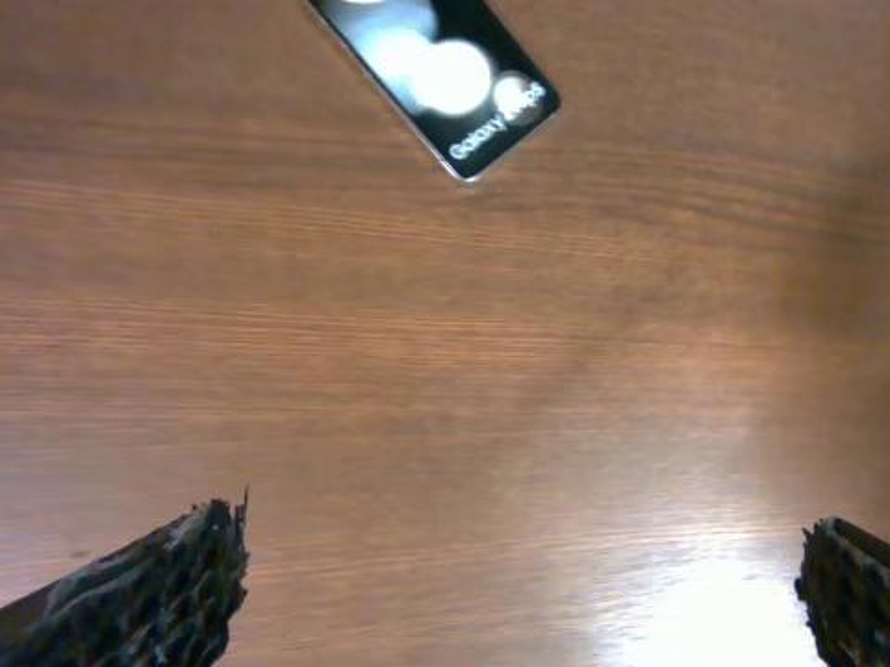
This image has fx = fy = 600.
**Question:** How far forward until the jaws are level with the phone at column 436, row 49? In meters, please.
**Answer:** Something like 0.243 m.

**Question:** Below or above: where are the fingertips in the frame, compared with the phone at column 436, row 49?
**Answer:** In the frame, the fingertips are below the phone at column 436, row 49.

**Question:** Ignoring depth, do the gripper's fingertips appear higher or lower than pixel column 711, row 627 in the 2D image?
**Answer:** In the 2D image, the gripper's fingertips appear higher than pixel column 711, row 627.

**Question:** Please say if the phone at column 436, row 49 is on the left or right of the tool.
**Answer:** Left, as far as I can tell.

